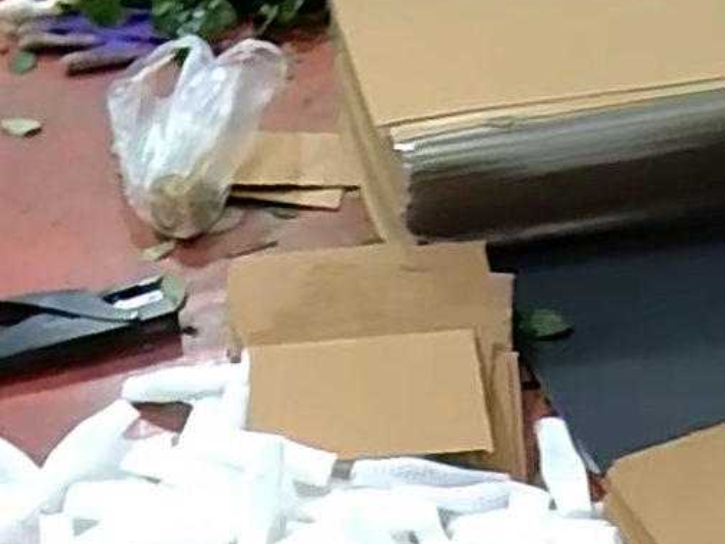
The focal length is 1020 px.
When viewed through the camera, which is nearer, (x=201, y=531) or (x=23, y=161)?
(x=201, y=531)

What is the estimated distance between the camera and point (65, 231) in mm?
860

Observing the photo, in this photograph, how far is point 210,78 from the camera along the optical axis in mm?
894

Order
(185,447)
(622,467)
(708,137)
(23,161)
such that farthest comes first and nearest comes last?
(23,161), (708,137), (185,447), (622,467)

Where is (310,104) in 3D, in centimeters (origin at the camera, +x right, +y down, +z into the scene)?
(-5.1, -16.6, 100.8)

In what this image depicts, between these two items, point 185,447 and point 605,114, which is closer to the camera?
point 185,447

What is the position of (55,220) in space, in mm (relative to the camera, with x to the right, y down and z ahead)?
(-267, -44, 871)

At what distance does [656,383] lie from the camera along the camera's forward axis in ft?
2.268

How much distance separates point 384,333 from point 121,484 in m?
0.185

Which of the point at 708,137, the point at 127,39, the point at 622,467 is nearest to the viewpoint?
the point at 622,467

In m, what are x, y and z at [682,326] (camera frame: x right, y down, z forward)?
(0.216, 0.036, 0.718)

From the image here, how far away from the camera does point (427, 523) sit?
553 millimetres

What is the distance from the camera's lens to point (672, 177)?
0.774m

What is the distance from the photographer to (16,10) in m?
1.165

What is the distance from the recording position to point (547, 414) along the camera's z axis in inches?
26.33

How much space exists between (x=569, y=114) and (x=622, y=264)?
0.116 m

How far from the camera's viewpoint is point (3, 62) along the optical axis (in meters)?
1.111

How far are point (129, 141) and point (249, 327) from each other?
25.2 centimetres

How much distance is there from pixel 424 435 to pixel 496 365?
0.074 metres

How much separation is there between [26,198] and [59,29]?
1.004 feet

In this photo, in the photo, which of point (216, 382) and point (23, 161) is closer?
point (216, 382)

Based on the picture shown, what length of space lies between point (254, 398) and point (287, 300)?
0.226ft

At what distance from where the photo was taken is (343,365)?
66.0 centimetres
